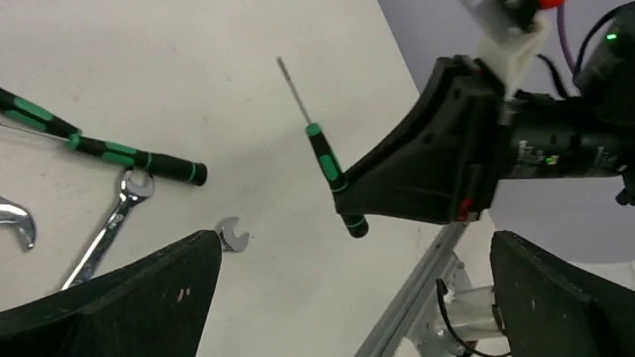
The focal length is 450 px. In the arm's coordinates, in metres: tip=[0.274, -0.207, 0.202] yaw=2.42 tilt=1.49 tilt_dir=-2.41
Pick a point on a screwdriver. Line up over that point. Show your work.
Screwdriver: pixel (357, 224)
Going straight down, the gripper lands at: (75, 333)
Offset right in the image ≈ 0.109 m
Offset up in the image ≈ 0.077 m
Image right, in the arm's axes = (cos(yaw), sin(yaw)) = (cos(2.42), sin(2.42)) = (-0.751, 0.661)
Image up, in the arm's axes = (-sin(yaw), cos(yaw)) = (-0.661, -0.751)
Move = offset right · image right + offset up · image up = 0.109 · (-0.751, 0.661) + 0.077 · (-0.661, -0.751) = (-0.133, 0.014) m
New position = tip + move = (0.274, -0.207) + (-0.133, 0.014) = (0.141, -0.193) m
Length of the move = √((-0.133)² + 0.014²) = 0.134 m
Already lined up (within 0.02 m)? 0.134 ≥ 0.02, so no
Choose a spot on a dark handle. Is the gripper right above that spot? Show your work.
Dark handle: pixel (17, 109)
Going straight down, the gripper lands at: (75, 333)
Offset right in the image ≈ -0.074 m
Offset up in the image ≈ 0.112 m
Image right, in the arm's axes = (cos(yaw), sin(yaw)) = (cos(2.42), sin(2.42)) = (-0.751, 0.661)
Image up, in the arm's axes = (-sin(yaw), cos(yaw)) = (-0.661, -0.751)
Move = offset right · image right + offset up · image up = -0.074 · (-0.751, 0.661) + 0.112 · (-0.661, -0.751) = (-0.018, -0.133) m
New position = tip + move = (0.274, -0.207) + (-0.018, -0.133) = (0.256, -0.340) m
Length of the move = √((-0.018)² + (-0.133)²) = 0.134 m
Lined up (within 0.02 m)? 0.134 ≥ 0.02, so no
